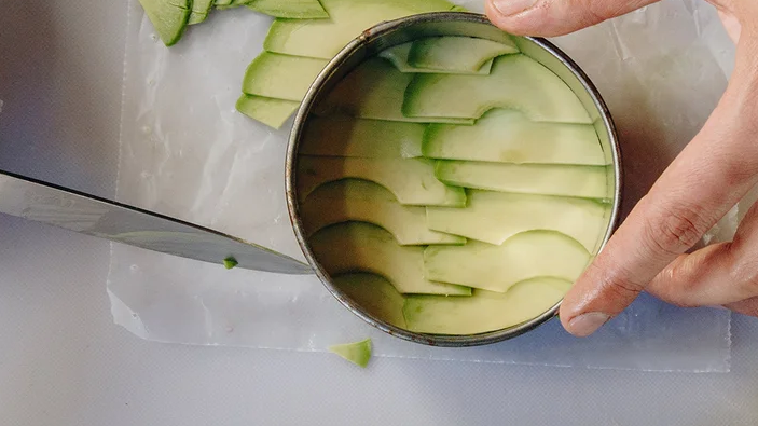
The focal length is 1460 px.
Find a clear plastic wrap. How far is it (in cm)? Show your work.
Position in the image: (248, 163)
Opposite edges: (119, 189), (699, 126)
Size in the image = √((699 - 119)² + (189 - 126)²) = 583 px
Real size ≈ 17.9 cm
Distance from the camera = focal length · real size / size in the image = 1460 · 17.9 / 583 = 44.8 cm
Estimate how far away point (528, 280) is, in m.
0.43
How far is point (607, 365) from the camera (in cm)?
44.5
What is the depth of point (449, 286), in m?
0.43
